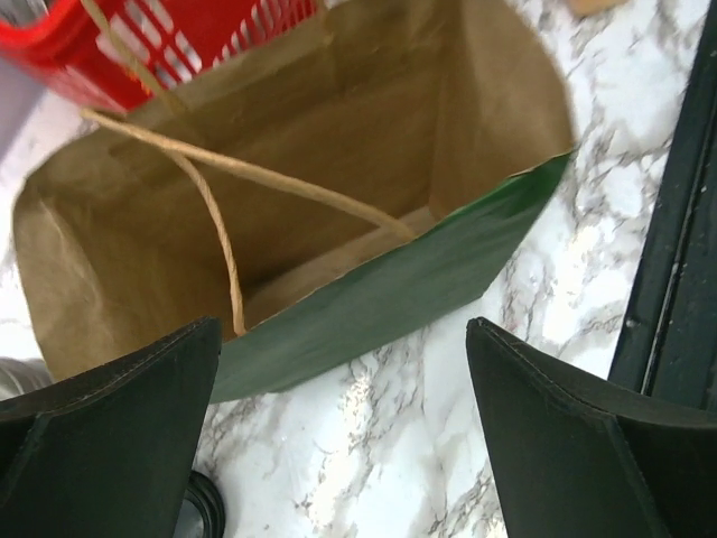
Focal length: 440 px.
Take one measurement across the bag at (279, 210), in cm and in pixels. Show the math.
Actual size ≈ 24.7 cm
Endpoints: (31, 317), (563, 88)
Apparent size = √((563 − 31)² + (317 − 88)²) = 579 px
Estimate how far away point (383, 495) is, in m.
0.387
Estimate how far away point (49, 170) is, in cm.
19.6
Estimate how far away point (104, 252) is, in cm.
22.3
